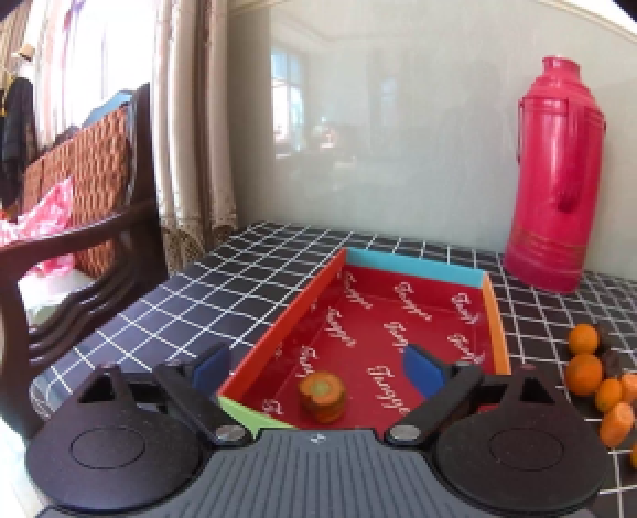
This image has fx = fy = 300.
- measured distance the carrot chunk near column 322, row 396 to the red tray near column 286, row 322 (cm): 6.2
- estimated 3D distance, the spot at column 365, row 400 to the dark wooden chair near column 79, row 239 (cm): 57.7
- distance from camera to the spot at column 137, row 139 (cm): 56.4
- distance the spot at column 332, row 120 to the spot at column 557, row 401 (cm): 56.5
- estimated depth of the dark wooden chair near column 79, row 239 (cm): 44.3
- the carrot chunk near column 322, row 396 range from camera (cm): 18.6
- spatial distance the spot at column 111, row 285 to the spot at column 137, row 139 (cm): 35.3
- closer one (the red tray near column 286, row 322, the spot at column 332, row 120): red tray near column 286, row 322
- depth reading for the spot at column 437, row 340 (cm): 26.9
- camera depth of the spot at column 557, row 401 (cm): 6.3
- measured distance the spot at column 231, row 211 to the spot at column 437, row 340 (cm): 50.3
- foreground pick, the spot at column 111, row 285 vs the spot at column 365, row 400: spot at column 365, row 400
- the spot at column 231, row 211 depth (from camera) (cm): 61.7
